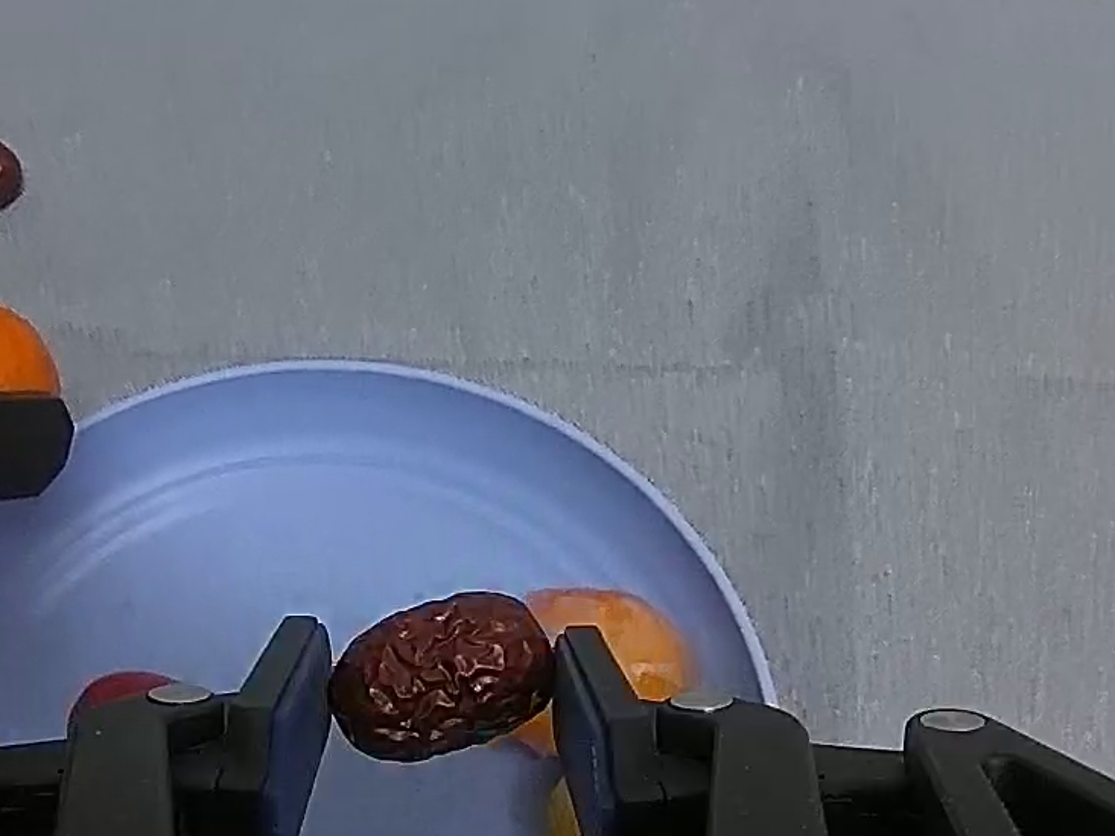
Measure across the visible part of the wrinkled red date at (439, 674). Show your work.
Actual size ≈ 1.9 cm
Opposite edges: (419, 606), (461, 748)
Size in pixels = √((461 − 419)² + (748 − 606)²) = 148 px
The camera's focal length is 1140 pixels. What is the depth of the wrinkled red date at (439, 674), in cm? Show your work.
Distance from the camera = focal length × actual size / size in pixels = 1140 × 1.9 / 148 = 14.6 cm
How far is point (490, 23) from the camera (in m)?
0.387
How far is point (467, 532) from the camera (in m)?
0.261
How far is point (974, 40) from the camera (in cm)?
36.7
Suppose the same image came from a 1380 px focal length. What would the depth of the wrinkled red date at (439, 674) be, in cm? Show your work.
Distance from the camera = focal length × actual size / size in pixels = 1380 × 1.9 / 148 = 17.7 cm
